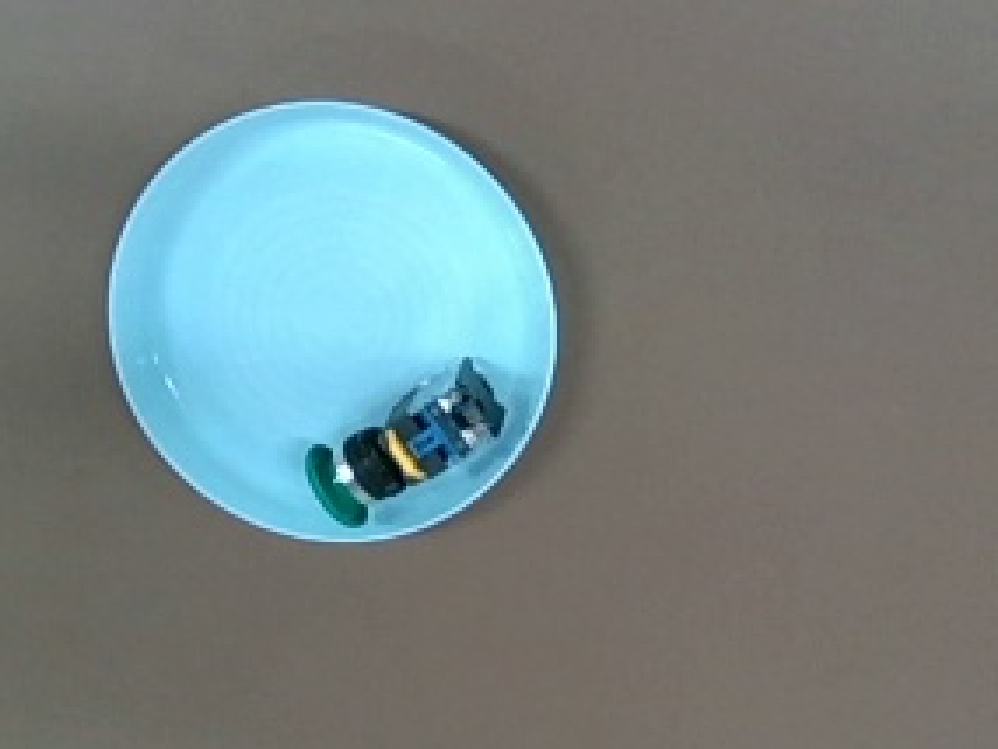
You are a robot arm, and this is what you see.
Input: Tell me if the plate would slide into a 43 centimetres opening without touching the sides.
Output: Yep.
